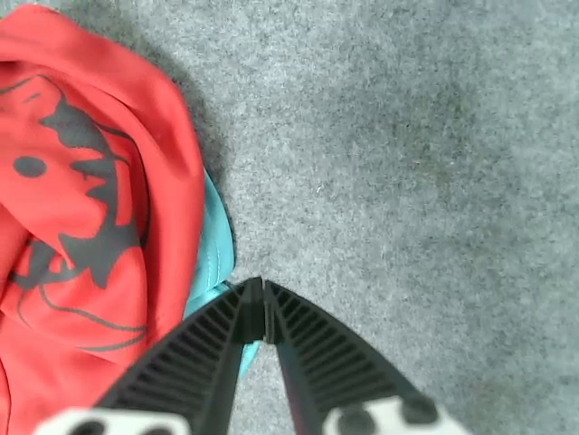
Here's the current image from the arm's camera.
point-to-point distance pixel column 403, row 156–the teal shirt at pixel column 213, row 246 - 11.4 cm.
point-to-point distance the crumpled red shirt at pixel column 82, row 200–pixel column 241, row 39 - 11.9 cm.
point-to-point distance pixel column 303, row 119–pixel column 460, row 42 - 9.1 cm.
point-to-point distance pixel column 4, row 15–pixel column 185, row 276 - 17.9 cm.
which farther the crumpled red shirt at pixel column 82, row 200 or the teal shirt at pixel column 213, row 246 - The teal shirt.
